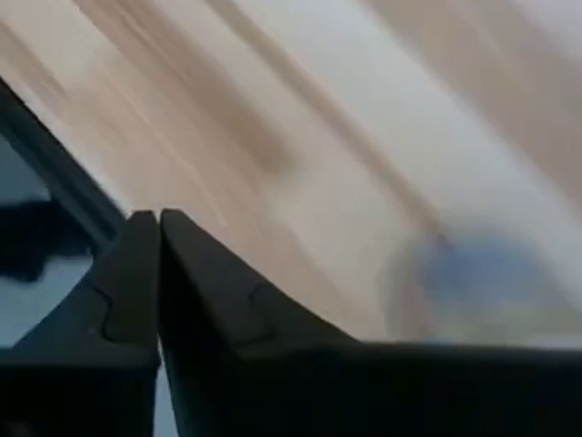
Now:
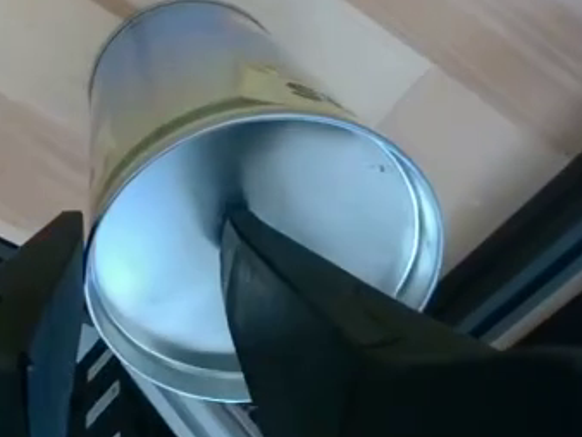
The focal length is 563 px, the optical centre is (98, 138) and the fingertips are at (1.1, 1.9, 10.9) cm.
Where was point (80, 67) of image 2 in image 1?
[377, 265]
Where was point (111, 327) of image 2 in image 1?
out of view
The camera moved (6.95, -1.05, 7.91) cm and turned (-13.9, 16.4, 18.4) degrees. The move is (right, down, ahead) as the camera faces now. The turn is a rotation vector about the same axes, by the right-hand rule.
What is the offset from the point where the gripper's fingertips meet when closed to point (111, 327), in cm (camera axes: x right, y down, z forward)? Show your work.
In image 1: out of view, so can't triangulate
Estimated depth ≈ 11.0 cm
Right of the camera = (x − centre x) × depth / focal length = (111 − 98) × 11.0 / 563 = 0.3 cm
Down from the camera = (y − centre y) × depth / focal length = (327 − 138) × 11.0 / 563 = 3.7 cm
From the fingertips = (right, down, depth) − fingertips = (0.3, 3.7, 11.0) − (1.1, 1.9, 10.9) = (-0.8, 1.8, 0.1) cm
Between the fingers? maybe
